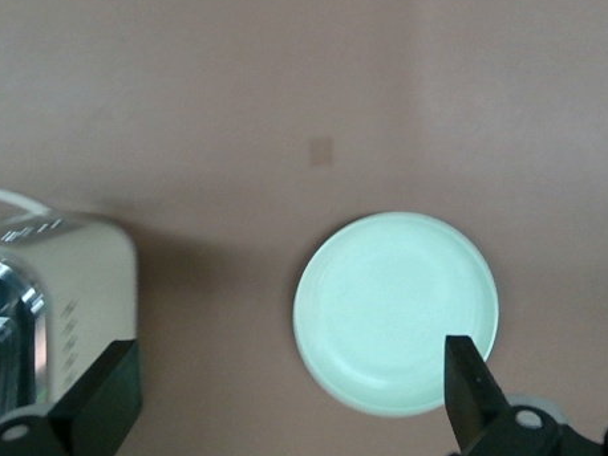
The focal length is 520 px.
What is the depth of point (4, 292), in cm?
34.1
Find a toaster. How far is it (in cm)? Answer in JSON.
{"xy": [12, 301], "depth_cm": 34.1}
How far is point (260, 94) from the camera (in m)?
0.523
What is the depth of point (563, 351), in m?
0.527
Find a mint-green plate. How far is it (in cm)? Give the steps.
Pixel: (396, 283)
Edge pixels: (321, 386), (465, 238)
Apparent span = sqrt((465 - 321)^2 + (386 - 238)^2) = 206 px
Actual span: about 20.3 cm
Depth = focal length * actual span / apparent span = 520 * 20.3 / 206 = 51.2 cm
